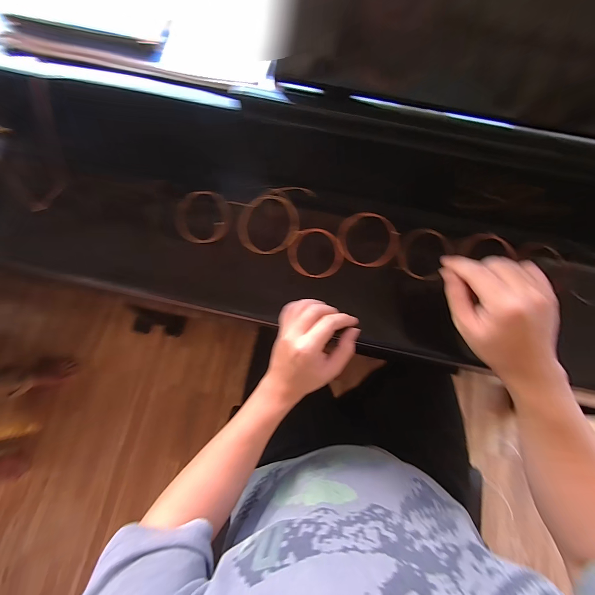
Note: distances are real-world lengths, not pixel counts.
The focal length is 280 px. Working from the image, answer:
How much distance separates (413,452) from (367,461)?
0.192m

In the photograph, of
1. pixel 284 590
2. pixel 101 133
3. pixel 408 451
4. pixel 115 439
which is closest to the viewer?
pixel 284 590

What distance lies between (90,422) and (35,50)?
3.565ft

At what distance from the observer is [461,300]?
28.3 centimetres

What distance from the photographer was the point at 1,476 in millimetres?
952

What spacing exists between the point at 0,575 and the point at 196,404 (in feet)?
2.644

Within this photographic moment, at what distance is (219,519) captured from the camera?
32.5cm

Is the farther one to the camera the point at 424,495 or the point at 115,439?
the point at 115,439

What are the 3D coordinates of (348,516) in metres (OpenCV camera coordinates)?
(0.048, 0.204, 0.264)

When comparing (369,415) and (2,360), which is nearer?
(369,415)

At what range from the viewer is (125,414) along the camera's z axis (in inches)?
39.17

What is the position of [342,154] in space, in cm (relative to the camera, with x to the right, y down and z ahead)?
(5.8, -18.6, 37.1)

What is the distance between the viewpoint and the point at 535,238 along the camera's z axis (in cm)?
36.9

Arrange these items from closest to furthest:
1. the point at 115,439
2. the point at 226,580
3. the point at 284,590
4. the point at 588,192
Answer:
the point at 284,590 < the point at 226,580 < the point at 588,192 < the point at 115,439

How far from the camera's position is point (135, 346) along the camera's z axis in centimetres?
104.0

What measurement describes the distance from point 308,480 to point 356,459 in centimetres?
9.0

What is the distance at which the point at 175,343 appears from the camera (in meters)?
1.066

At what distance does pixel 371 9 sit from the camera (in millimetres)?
491

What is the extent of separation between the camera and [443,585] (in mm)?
200

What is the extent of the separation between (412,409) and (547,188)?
1.355 feet

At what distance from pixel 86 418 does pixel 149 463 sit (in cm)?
27.7

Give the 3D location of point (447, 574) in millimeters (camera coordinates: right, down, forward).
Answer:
(110, 204, 210)

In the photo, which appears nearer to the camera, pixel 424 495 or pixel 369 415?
pixel 424 495
